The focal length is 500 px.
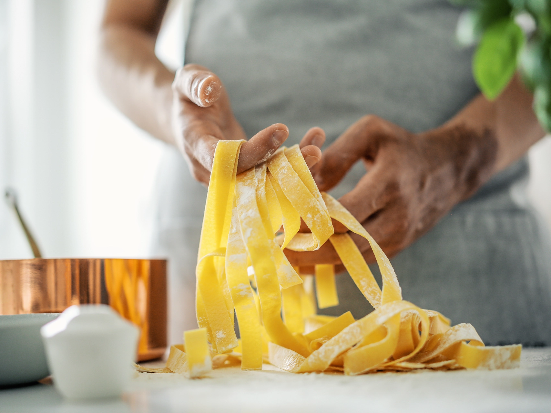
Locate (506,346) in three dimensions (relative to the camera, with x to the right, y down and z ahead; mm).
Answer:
(145, 88, 314)

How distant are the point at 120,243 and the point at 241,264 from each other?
1.83m

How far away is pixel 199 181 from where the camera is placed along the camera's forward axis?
1.58 feet

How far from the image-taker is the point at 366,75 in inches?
25.5

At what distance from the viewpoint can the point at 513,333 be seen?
62 centimetres

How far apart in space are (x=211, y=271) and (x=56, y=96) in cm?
224

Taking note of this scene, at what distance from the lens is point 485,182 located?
60cm

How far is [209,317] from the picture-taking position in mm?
350

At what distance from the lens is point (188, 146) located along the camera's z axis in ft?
1.40

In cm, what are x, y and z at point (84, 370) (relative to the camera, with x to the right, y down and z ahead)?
(-9, 7, 23)

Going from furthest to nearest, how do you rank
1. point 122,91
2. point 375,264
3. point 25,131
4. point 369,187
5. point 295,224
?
point 25,131, point 122,91, point 375,264, point 369,187, point 295,224

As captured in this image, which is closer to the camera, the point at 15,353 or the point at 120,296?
the point at 15,353

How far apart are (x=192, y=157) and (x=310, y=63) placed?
0.91 ft

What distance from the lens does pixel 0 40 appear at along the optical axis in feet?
6.61

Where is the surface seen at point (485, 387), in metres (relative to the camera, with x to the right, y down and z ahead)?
(0.11, 0.09, 0.25)

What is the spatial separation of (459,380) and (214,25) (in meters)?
0.59

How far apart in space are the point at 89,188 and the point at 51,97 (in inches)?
18.1

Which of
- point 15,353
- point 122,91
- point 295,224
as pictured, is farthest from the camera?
point 122,91

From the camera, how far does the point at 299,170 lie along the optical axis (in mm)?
360

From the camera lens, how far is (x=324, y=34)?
661 millimetres

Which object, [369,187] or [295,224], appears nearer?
[295,224]

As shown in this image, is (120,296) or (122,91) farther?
(122,91)

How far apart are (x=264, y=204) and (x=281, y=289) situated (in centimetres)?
6
